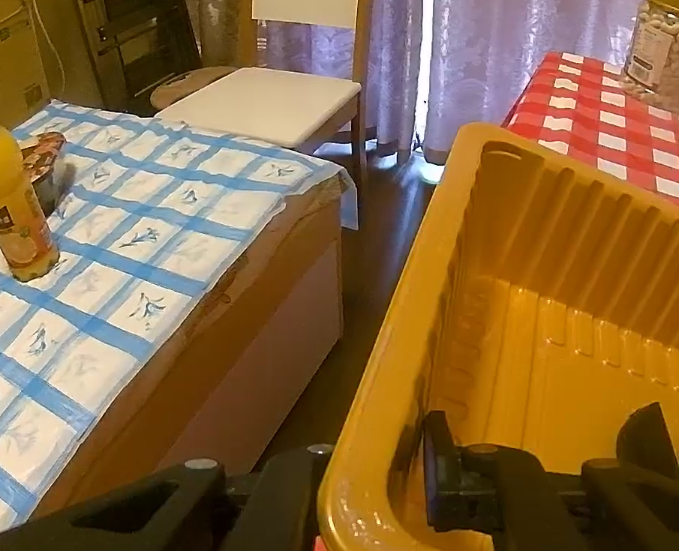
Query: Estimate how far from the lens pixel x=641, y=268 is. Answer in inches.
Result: I'd say 9.6 in.
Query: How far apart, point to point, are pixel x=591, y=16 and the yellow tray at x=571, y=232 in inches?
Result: About 54.1 in.
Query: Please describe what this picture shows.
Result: A black gripper is at the edge of a yellow plastic tray in a room with two cloth-covered surfaces, a chair, a bottle of orange-coloured liquid, a jar and curtains in the background.
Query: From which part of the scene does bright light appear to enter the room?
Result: Through the gap between the curtains
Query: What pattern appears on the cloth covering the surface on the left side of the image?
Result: Blue and white checks with small plant motifs
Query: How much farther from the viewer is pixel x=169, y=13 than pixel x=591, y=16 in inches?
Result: Looks like 23.1 in.
